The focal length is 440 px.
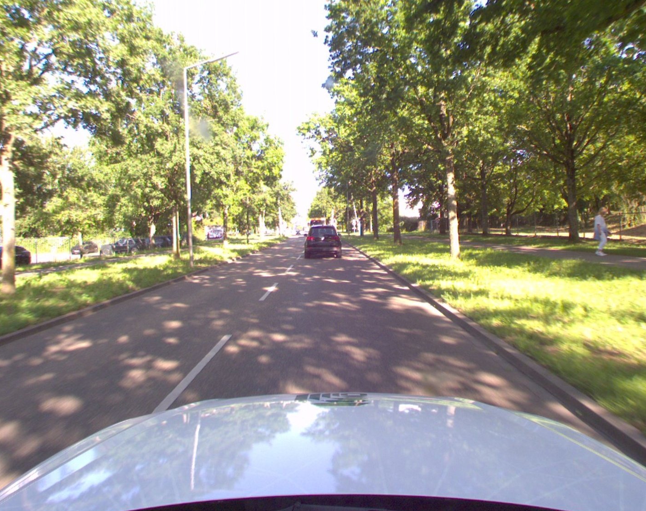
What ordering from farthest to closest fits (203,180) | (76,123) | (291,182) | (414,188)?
(291,182)
(414,188)
(203,180)
(76,123)

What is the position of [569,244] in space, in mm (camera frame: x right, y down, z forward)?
(11114, -500, 19987)

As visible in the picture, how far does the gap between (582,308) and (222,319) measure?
5.56 meters

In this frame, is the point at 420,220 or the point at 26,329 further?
the point at 420,220

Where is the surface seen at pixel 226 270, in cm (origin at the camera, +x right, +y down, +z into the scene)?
(-385, 55, 1768)

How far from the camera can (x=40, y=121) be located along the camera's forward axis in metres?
9.68

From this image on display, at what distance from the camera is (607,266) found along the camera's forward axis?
11.4 m

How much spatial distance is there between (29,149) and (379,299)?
10.0 metres

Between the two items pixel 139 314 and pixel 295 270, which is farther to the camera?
pixel 295 270

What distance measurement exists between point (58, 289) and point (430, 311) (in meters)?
10.0

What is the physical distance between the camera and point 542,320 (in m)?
5.97

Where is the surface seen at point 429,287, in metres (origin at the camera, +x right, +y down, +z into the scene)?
(2.37, 0.70, 10.01)

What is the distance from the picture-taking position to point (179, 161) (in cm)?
1913

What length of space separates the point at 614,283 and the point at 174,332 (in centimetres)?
861

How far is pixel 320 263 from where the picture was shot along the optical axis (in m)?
18.7

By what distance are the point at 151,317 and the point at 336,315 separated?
345 centimetres

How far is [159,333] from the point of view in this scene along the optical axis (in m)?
6.75

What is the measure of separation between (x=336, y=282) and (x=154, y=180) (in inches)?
582

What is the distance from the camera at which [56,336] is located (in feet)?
23.5

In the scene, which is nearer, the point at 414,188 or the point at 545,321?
the point at 545,321

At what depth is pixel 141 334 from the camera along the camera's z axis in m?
6.85

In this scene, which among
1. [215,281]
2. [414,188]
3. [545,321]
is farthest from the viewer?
[414,188]

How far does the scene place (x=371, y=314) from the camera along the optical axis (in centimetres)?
775
